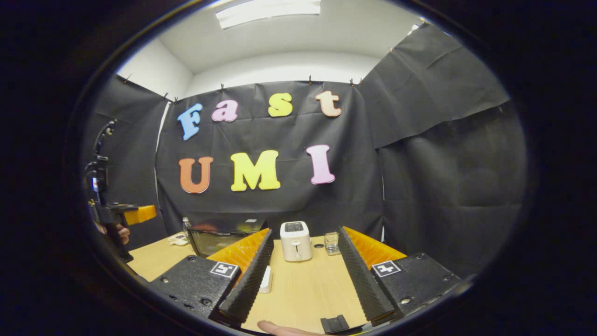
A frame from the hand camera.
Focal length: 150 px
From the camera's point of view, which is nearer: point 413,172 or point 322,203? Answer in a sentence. Point 413,172 is closer.
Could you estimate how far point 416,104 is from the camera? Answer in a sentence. I'd estimate 22.6 in.
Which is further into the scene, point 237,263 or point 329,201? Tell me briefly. Farther: point 329,201
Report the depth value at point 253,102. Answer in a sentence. The camera is 42.4 in from point 253,102.
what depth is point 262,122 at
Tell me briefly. Depth: 42.4 in.
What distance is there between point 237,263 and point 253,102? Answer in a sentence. They're about 50.3 in apart.
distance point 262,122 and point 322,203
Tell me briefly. Around 32.1 in.
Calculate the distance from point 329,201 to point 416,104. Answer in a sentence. They're about 37.0 in apart.
